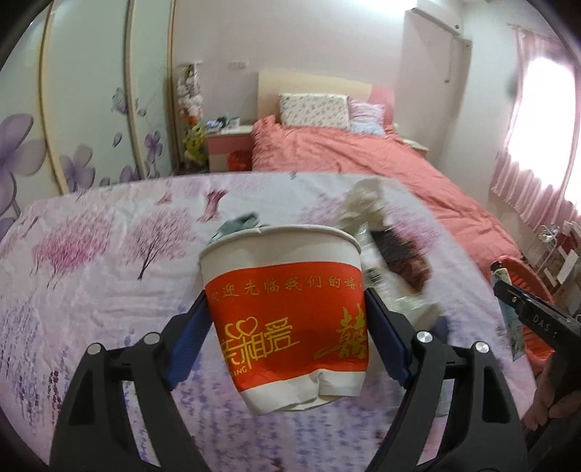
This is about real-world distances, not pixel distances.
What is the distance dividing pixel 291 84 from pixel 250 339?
223.5cm

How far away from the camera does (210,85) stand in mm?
1690

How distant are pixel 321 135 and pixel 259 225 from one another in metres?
1.607

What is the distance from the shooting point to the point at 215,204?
0.357 m

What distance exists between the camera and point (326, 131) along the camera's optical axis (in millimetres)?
1785

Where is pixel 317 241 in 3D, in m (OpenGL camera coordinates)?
(0.013, -0.002, -0.102)

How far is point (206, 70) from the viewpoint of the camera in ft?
5.172

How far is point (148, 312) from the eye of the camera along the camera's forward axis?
19.5 centimetres

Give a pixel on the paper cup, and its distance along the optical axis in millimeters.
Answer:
(287, 320), 90 millimeters

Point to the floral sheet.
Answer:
(91, 261)

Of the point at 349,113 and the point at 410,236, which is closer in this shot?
the point at 410,236

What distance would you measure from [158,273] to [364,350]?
0.798ft

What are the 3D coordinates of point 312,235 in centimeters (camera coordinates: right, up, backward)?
(1.1, 0.1, -10.2)

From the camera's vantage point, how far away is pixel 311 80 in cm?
175.1

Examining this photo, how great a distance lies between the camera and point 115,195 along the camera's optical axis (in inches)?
14.69

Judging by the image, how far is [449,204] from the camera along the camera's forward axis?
3.307 feet

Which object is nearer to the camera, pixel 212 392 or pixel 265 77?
pixel 212 392

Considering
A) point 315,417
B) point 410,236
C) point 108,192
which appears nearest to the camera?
point 315,417

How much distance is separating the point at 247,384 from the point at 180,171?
2.371 metres
